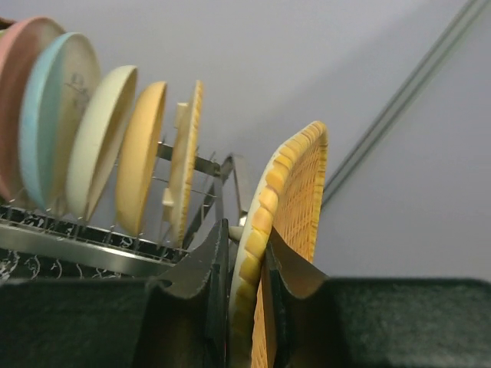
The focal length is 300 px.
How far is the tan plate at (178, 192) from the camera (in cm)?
33.1
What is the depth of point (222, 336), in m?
0.08
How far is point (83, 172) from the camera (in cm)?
28.0
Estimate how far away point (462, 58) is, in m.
0.53
